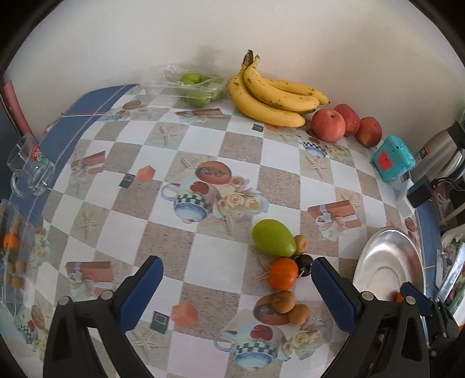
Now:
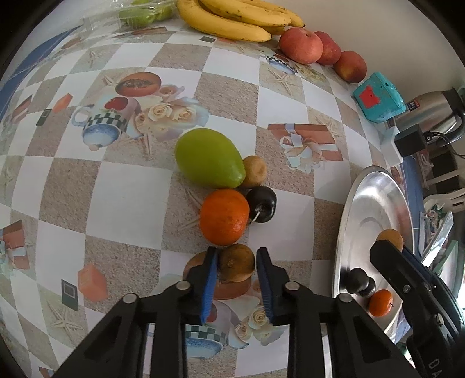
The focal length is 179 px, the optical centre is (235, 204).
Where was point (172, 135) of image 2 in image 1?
[246, 218]
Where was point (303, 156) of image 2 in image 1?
[332, 229]
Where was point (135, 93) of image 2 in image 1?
[213, 180]
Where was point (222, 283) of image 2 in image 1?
[278, 314]
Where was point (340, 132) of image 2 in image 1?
[359, 202]
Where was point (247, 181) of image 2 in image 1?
[296, 252]
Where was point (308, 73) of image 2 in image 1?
[335, 151]
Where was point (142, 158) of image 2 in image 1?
[226, 234]
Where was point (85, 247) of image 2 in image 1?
[182, 290]
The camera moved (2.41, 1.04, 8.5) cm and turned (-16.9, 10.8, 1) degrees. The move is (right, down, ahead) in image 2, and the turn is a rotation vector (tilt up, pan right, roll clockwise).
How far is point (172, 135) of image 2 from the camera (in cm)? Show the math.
Match in image 1: (246, 218)
Lens distortion: too large to triangulate
Estimated depth ≈ 13.7 cm
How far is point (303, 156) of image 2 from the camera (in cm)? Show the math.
Match in image 1: (332, 229)
Lens distortion: too large to triangulate
Estimated depth ≈ 17.1 cm
